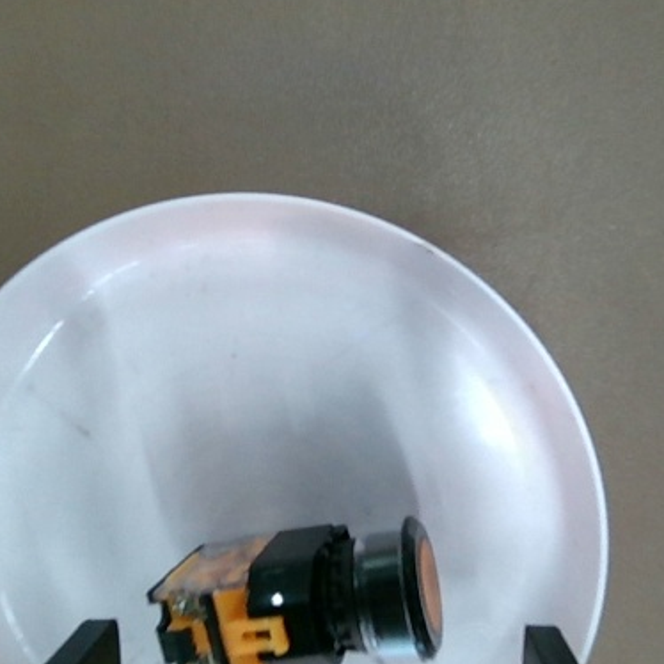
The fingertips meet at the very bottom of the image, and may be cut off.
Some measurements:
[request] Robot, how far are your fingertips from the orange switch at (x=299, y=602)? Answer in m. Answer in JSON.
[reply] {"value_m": 0.013}
